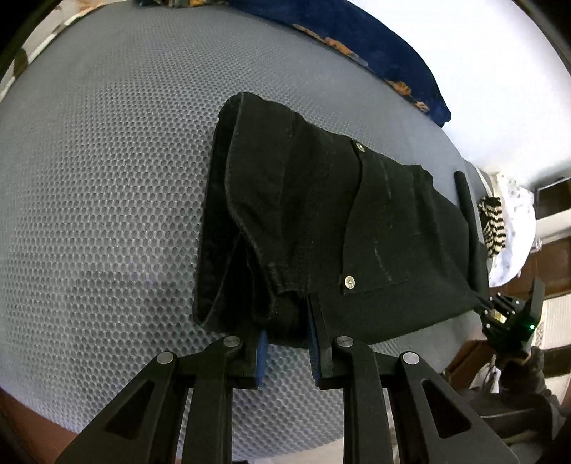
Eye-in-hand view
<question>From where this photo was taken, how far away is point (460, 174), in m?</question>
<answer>0.418</answer>
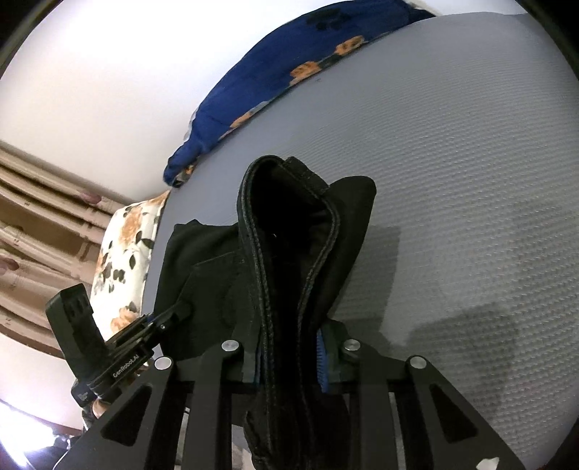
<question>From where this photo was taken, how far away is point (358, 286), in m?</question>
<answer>0.172</answer>
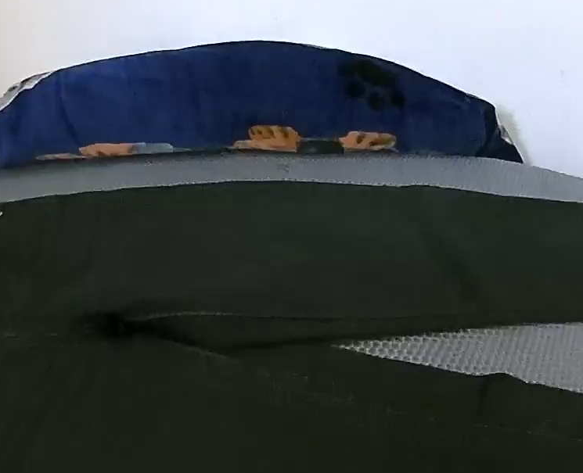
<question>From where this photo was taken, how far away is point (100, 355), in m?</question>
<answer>0.270</answer>
